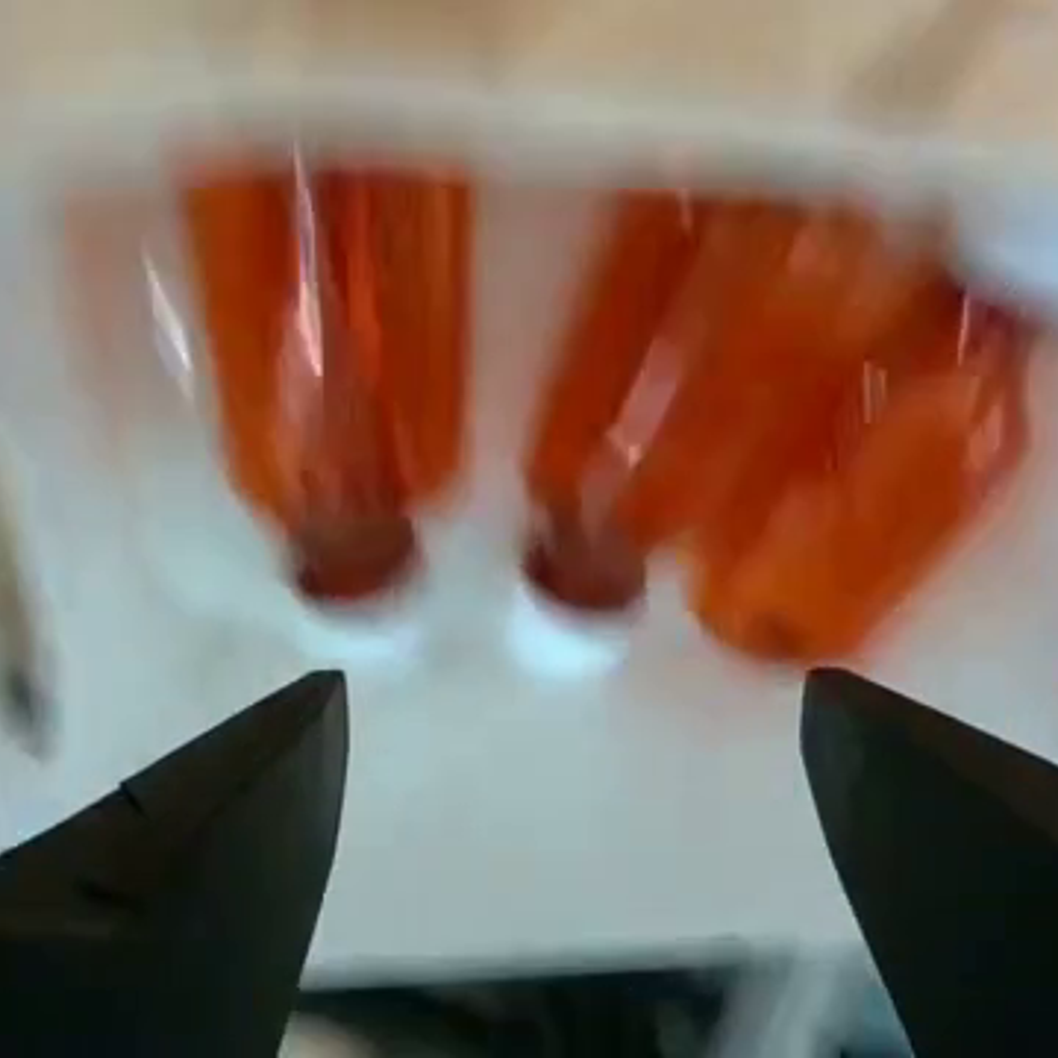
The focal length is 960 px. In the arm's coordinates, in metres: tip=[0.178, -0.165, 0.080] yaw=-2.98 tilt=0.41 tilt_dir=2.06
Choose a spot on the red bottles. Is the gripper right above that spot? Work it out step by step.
Red bottles: pixel (574, 383)
Going straight down, the gripper lands at: (484, 314)
Offset right in the image ≈ 0.016 m
Offset up in the image ≈ -0.012 m
Image right, in the arm's axes = (cos(yaw), sin(yaw)) = (cos(-2.98), sin(-2.98)) = (-0.987, -0.161)
Image up, in the arm's axes = (-sin(yaw), cos(yaw)) = (0.161, -0.987)
Move = offset right × image right + offset up × image up = 0.016 × (-0.987, -0.161) + (-0.012) × (0.161, -0.987) = (-0.018, 0.009) m
Target = tip + move = (0.178, -0.165) + (-0.018, 0.009) = (0.160, -0.156) m
Distance to move = √((-0.018)² + 0.009²) = 0.02012 m
Lined up (within 0.02 m)? 0.02012 ≥ 0.02, so no
